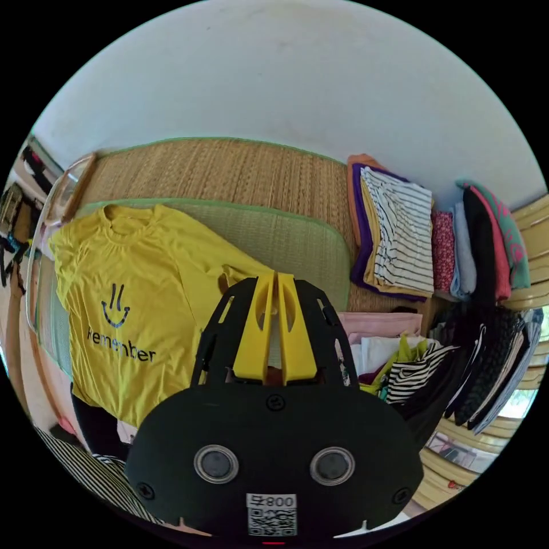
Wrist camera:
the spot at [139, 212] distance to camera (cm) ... 37.5
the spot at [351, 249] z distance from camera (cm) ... 46.3
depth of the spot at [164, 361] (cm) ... 34.1
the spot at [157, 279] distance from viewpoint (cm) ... 37.0
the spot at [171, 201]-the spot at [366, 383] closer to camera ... spot at [366, 383]
